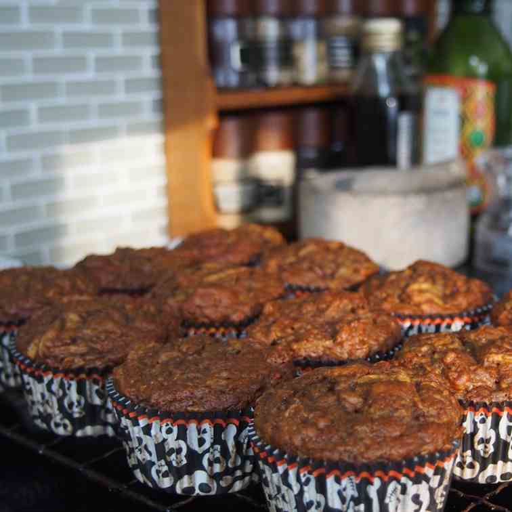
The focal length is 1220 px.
Distance of the paper muffin liner @ column 186, row 448 relative to the beetroot muffin @ column 357, row 439?
Options: 0.142 metres | 0.250 metres | 0.046 metres | 0.081 metres
-> 0.081 metres
closer one? the spot at pixel column 139, row 254 / the muffin @ column 192, row 412
Options: the muffin @ column 192, row 412 | the spot at pixel column 139, row 254
-> the muffin @ column 192, row 412
Depth estimate for the beetroot muffin @ column 357, row 439, please.
Options: 1.020 metres | 0.470 metres
-> 0.470 metres
What's the 3D distance the muffin @ column 192, row 412 to the spot at pixel column 139, row 254?
Options: 0.083 metres | 0.167 metres | 0.041 metres
-> 0.167 metres
For this image, determine the depth of the paper muffin liner @ column 186, row 448.
Options: 0.249 metres | 0.511 metres
-> 0.511 metres
What distance is the spot at pixel column 257, row 353 from the camera at?
Options: 0.535 metres | 1.061 metres
-> 0.535 metres
Calculate the distance from the spot at pixel column 257, row 353 to the spot at pixel column 318, row 214.
Options: 0.320 metres | 0.219 metres | 0.469 metres | 0.149 metres
-> 0.219 metres
